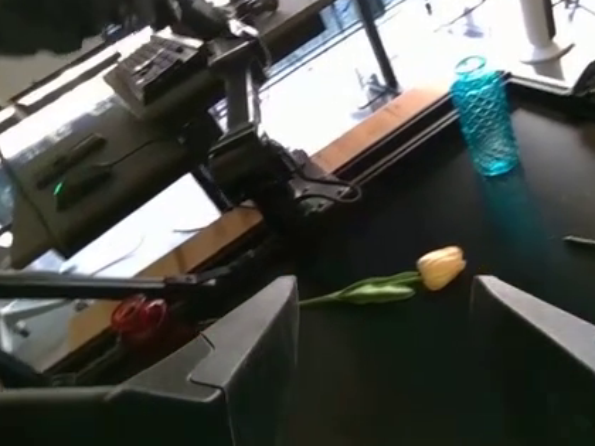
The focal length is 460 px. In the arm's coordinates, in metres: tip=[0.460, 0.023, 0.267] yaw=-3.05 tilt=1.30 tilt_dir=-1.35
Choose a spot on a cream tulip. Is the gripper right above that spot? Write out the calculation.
Cream tulip: at (439, 265)
Spot straight below the gripper: below the picture
Gap right in the picture ≈ -0.025 m
Gap up in the picture ≈ 0.250 m
Picture right, in the arm's axes = (cos(yaw), sin(yaw)) = (cos(-3.05), sin(-3.05)) = (-0.996, -0.091)
Picture up, in the arm's axes = (-sin(yaw), cos(yaw)) = (0.091, -0.996)
Move = gap right × picture right + gap up × picture up = -0.025 × (-0.996, -0.091) + 0.250 × (0.091, -0.996) = (0.048, -0.247) m
Target = tip + move = (0.460, 0.023) + (0.048, -0.247) = (0.508, -0.224) m
Distance to move = √(0.048² + (-0.247)²) = 0.252 m
Lined up (within 0.02 m)? 0.252 ≥ 0.02, so no
